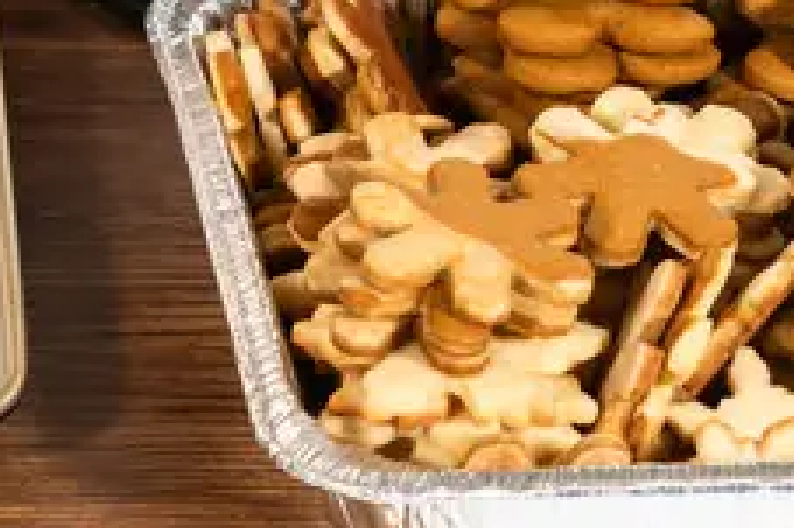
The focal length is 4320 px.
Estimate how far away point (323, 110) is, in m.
1.354
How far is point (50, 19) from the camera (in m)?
1.498
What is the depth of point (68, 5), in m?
1.506
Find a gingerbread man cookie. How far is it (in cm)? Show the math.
Location: (480, 393)
Edges: (327, 407), (606, 344)
Span in pixels = √((606 - 327)² + (407 - 344)²) = 286 px
Physical span ≈ 8.0 cm
Distance from the camera = focal length × physical span / span in pixels = 4320 × 8.0 / 286 = 120.8 cm
